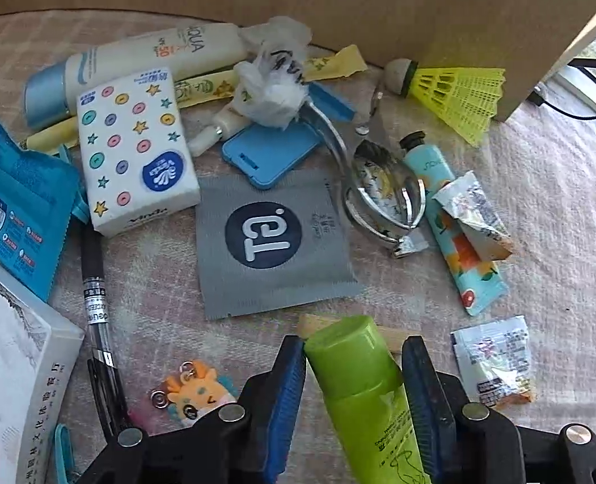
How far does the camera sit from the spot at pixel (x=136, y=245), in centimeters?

16.0

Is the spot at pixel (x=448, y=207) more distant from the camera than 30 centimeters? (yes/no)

no

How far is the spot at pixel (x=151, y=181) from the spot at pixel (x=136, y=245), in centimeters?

3.6

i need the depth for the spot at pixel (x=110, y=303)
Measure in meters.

0.150

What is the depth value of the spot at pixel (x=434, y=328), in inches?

6.9

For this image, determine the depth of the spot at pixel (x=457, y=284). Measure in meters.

0.180

